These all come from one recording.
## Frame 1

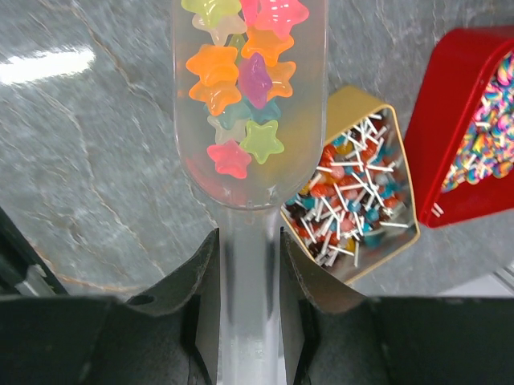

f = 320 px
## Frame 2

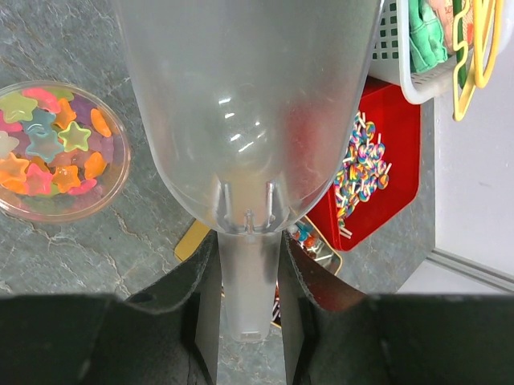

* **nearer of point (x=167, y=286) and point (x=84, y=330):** point (x=84, y=330)
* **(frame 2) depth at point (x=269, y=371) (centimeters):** 45.3
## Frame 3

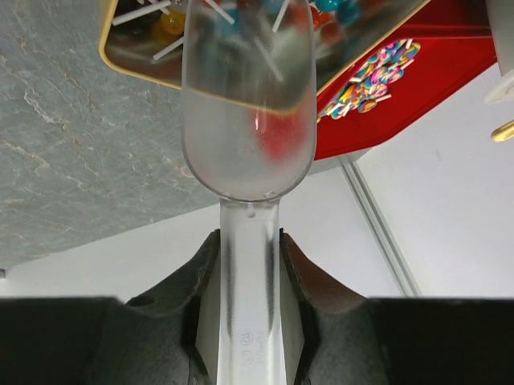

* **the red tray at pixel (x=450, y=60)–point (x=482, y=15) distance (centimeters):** 9.3
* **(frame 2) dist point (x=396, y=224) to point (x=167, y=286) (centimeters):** 57.3
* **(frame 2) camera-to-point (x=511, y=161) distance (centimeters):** 52.0
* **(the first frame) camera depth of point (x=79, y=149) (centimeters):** 22.5
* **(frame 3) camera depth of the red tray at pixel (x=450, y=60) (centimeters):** 31.5
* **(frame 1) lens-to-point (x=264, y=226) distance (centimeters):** 12.7
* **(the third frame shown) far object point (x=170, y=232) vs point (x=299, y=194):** point (x=299, y=194)
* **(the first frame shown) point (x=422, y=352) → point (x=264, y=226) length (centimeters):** 9.8
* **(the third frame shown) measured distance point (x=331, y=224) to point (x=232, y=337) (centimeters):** 61.3
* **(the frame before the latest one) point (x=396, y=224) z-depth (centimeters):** 57.9
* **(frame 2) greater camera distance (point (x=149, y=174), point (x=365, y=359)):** point (x=149, y=174)
